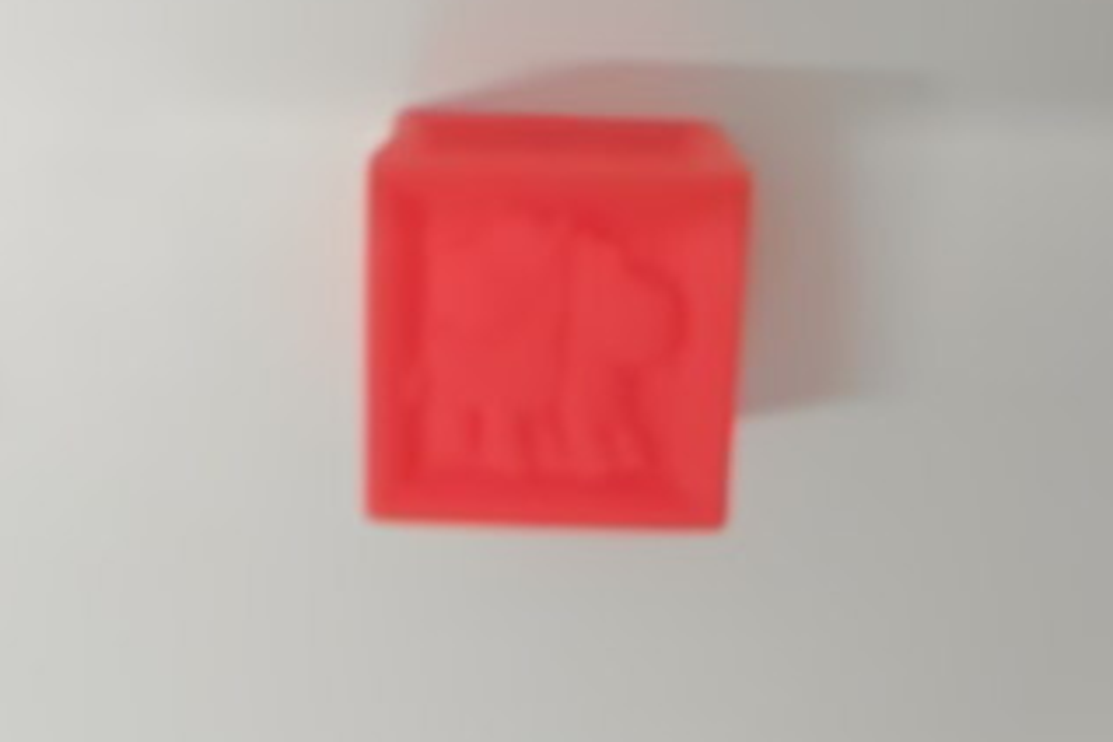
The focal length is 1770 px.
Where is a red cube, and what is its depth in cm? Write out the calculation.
Location: (558, 285)
Opposite edges: (371, 313), (741, 326)
Span in the image = √((741 − 371)² + (326 − 313)²) = 370 px
Real span ≈ 5.3 cm
Distance = focal length × real span ÷ span in the image = 1770 × 5.3 ÷ 370 = 25.4 cm
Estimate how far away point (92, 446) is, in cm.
31.2
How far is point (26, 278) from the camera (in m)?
0.303
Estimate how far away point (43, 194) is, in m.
0.299
